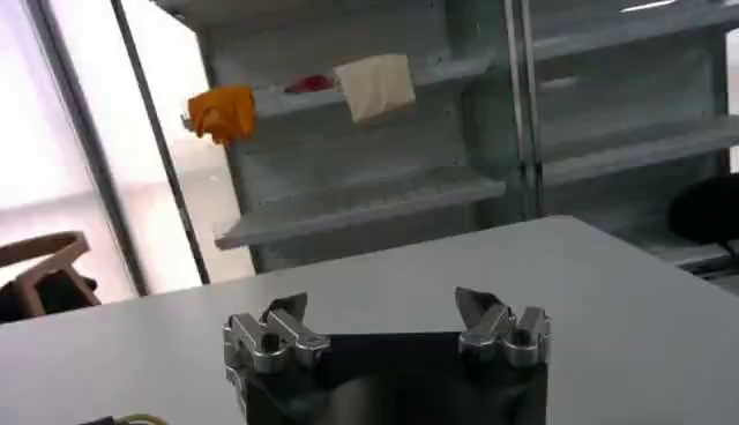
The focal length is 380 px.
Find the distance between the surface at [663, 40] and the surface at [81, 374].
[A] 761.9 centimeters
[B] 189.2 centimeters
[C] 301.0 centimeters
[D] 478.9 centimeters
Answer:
B
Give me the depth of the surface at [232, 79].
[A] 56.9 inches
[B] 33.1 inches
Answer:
A
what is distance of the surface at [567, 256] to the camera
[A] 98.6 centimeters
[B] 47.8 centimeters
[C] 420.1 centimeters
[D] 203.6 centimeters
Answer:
B
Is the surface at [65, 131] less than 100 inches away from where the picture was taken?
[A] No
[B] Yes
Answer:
B
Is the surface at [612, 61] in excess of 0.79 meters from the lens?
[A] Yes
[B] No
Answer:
A
